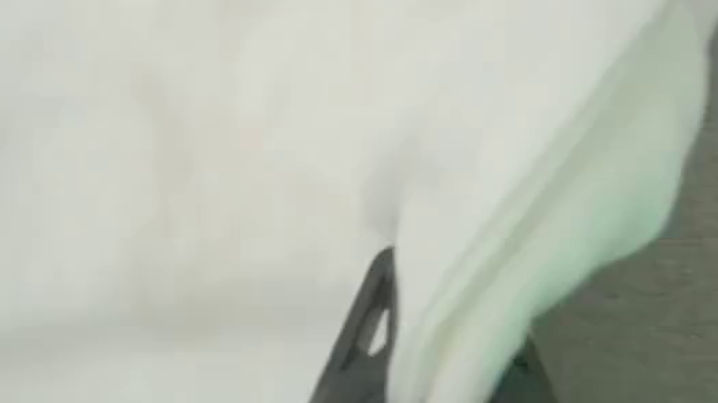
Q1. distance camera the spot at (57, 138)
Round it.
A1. Maybe 18 cm.

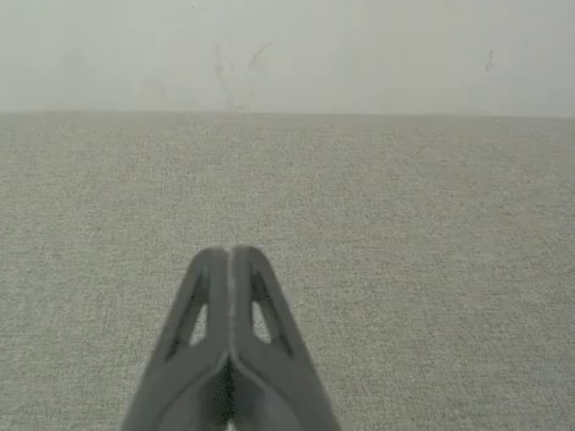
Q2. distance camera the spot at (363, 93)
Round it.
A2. Maybe 62 cm.

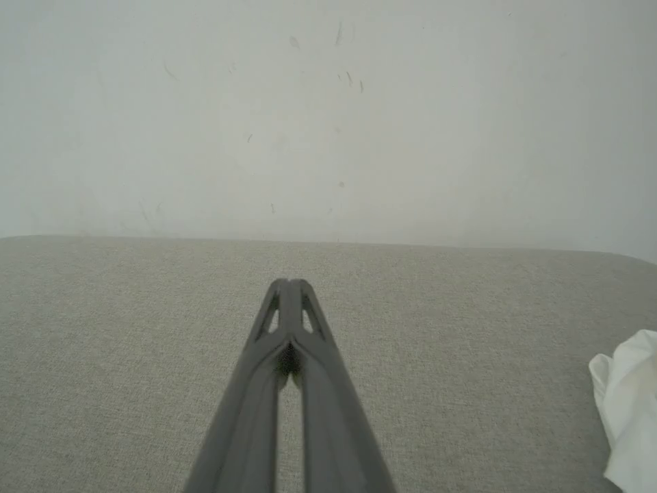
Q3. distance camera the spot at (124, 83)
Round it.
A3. Maybe 52 cm.

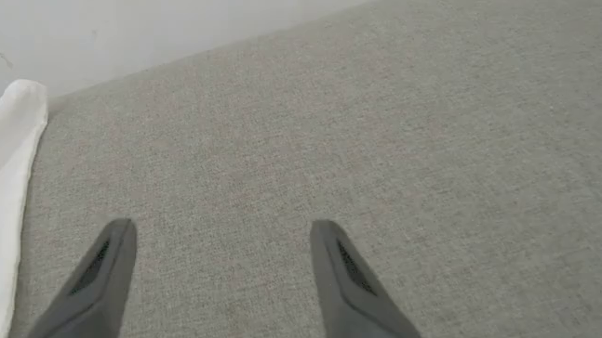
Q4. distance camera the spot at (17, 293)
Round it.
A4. Maybe 20 cm.

